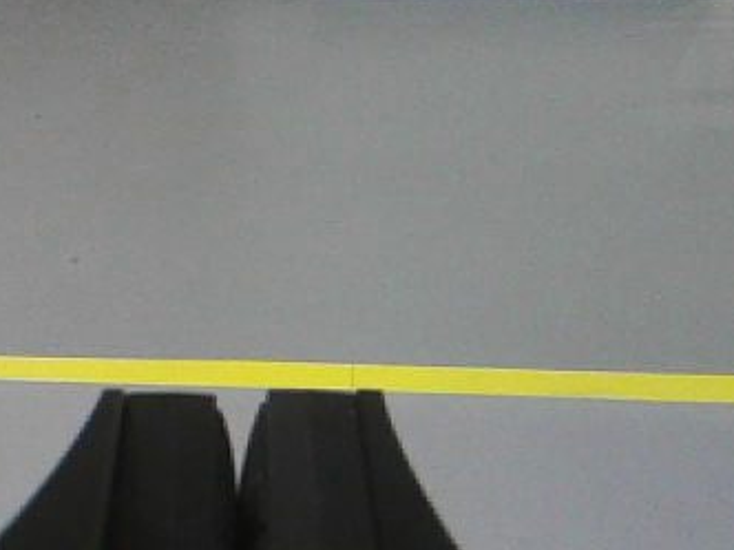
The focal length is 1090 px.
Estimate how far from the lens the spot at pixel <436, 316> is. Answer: About 158.5 cm
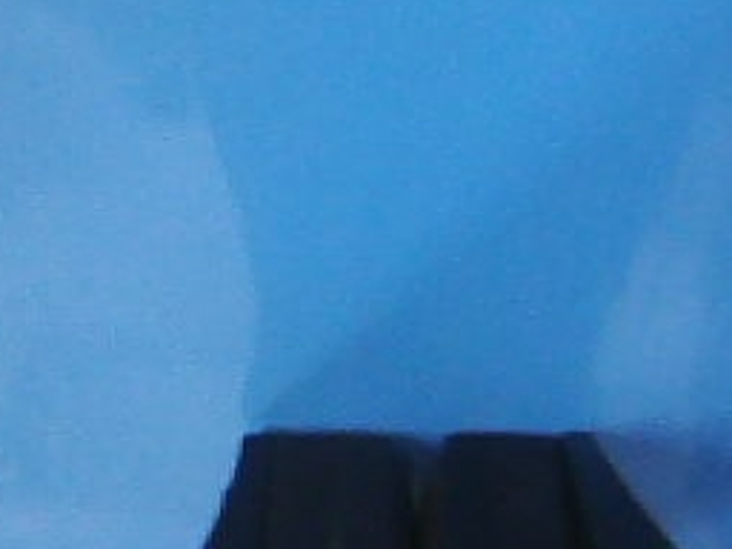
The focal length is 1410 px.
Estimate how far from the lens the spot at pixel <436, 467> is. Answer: About 10.7 cm
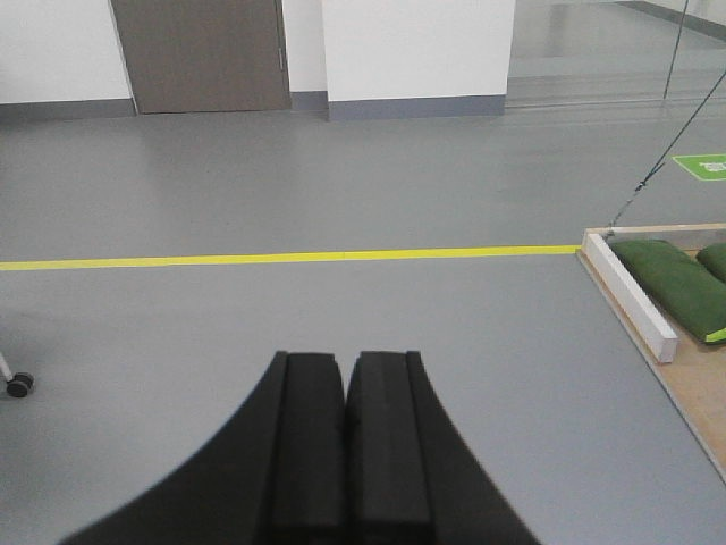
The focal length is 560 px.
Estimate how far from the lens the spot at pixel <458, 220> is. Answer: About 202.0 cm
